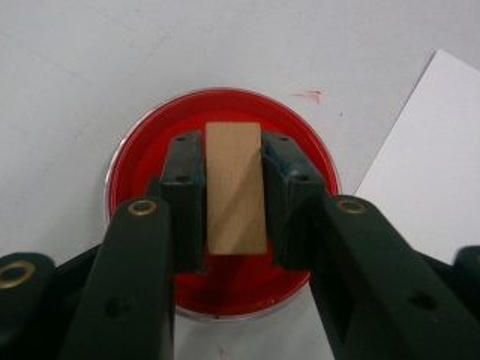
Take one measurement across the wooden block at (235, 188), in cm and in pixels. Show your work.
Real span ≈ 3.3 cm
Opposite edges: (234, 123), (237, 253)
Apparent span = √((237 - 234)² + (253 - 123)²) = 130 px
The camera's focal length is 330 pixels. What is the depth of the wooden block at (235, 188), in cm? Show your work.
Depth = focal length × real span / apparent span = 330 × 3.3 / 130 = 8.4 cm
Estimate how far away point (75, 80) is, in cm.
13.0
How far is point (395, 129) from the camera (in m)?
0.131
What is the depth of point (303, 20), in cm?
14.3
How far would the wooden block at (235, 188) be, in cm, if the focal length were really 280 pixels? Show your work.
Depth = focal length × real span / apparent span = 280 × 3.3 / 130 = 7.1 cm
